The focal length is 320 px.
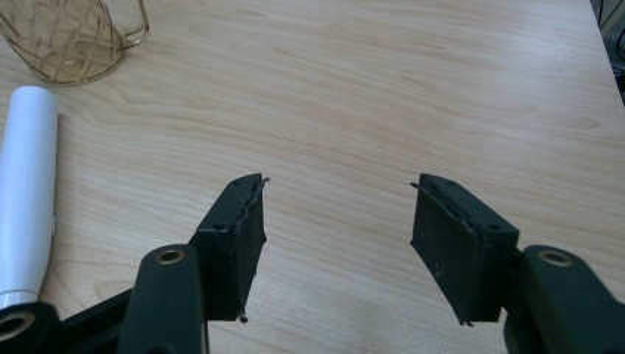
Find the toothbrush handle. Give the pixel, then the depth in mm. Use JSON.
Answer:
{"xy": [25, 192], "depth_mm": 167}

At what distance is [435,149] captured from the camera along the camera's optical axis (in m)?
0.211

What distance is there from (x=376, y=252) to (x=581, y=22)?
1.097 feet

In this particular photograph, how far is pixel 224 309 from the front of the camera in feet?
0.246

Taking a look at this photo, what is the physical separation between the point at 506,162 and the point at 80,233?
256 mm

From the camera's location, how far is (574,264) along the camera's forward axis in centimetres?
6.4

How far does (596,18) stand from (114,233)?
0.464 meters

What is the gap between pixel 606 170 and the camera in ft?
0.657

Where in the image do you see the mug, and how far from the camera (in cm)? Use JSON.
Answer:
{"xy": [70, 37], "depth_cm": 23.1}

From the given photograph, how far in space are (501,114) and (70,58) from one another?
1.063 feet

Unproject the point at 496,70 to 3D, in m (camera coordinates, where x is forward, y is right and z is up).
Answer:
(0.266, 0.154, 0.089)

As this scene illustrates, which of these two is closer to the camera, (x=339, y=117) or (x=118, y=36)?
(x=339, y=117)

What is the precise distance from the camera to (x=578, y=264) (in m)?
0.064

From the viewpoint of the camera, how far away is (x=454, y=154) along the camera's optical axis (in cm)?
20.9

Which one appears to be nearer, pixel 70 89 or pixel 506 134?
pixel 506 134

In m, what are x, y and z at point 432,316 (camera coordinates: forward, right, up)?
(0.148, 0.056, -0.065)

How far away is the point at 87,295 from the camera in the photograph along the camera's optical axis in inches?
6.03

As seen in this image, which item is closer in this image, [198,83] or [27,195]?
[27,195]

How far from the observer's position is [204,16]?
0.321m
